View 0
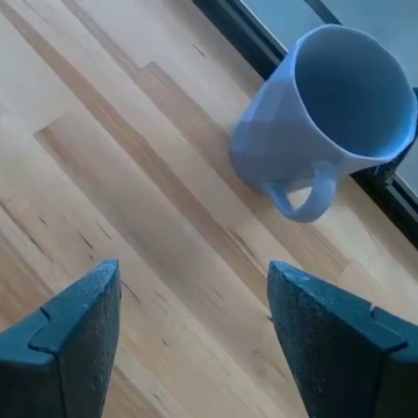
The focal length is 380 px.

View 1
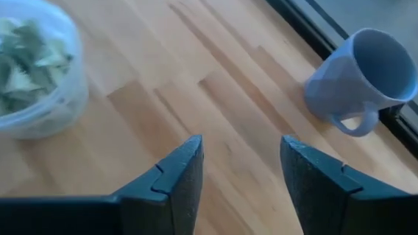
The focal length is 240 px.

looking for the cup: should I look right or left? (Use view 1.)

Right

